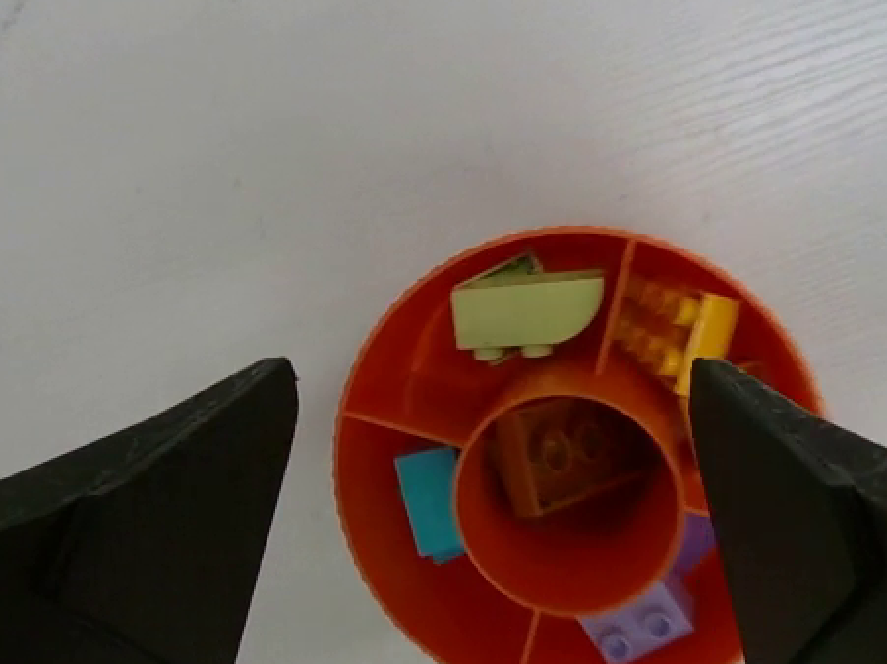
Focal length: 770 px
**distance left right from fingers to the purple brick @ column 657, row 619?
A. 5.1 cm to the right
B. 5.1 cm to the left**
A.

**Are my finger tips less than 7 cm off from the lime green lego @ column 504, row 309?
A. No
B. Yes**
A.

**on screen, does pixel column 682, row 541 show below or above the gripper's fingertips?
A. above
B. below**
B.

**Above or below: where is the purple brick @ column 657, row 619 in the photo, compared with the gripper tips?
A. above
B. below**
B.

